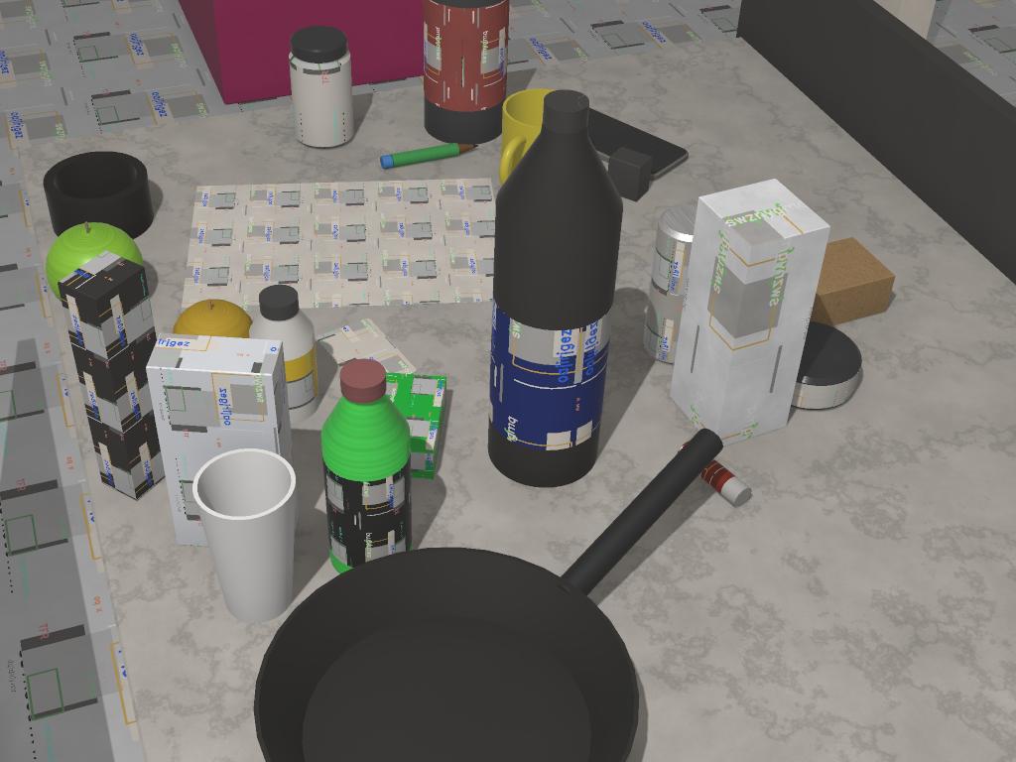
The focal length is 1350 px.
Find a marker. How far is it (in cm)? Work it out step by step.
Pixel: (424, 155)
Opposite edges: (381, 162), (477, 145)
Span in pixels = sqrt((477 - 381)^2 + (162 - 145)^2) = 97 px
Real span: about 10.5 cm
Distance from the camera = focal length * real span / span in pixels = 1350 * 10.5 / 97 = 146.1 cm
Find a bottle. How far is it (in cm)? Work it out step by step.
Pixel: (366, 470)
Opposite edges: (324, 467), (410, 462)
Span in pixels = sqrt((410 - 324)^2 + (467 - 462)^2) = 86 px
Real span: about 5.8 cm
Distance from the camera = focal length * real span / span in pixels = 1350 * 5.8 / 86 = 91.0 cm
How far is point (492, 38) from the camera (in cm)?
137.2
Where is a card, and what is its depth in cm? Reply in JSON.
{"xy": [364, 346], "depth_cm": 117.4}
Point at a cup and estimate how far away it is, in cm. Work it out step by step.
Pixel: (253, 540)
Opposite edges: (244, 448), (244, 620)
Span in pixels = 620 - 448 = 172 px
Real span: about 12.2 cm
Distance from the camera = focal length * real span / span in pixels = 1350 * 12.2 / 172 = 95.8 cm
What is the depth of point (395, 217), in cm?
133.0
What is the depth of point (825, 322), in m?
1.212
